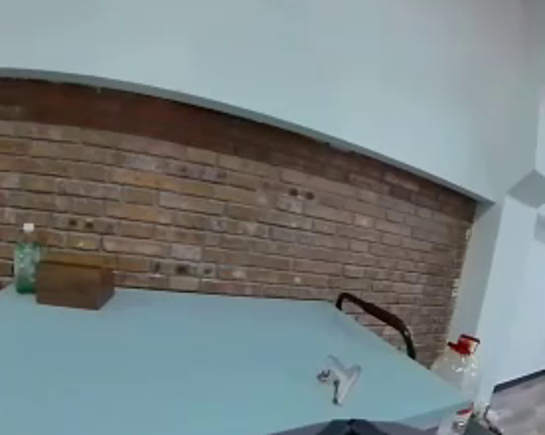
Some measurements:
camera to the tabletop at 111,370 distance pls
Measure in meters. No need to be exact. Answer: about 0.50 m
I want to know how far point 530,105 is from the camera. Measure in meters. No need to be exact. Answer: about 1.24 m
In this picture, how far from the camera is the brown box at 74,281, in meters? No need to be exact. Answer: about 0.75 m
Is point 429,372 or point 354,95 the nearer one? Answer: point 429,372
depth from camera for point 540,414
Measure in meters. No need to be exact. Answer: about 1.29 m
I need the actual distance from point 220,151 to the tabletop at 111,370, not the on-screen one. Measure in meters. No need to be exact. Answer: about 0.80 m
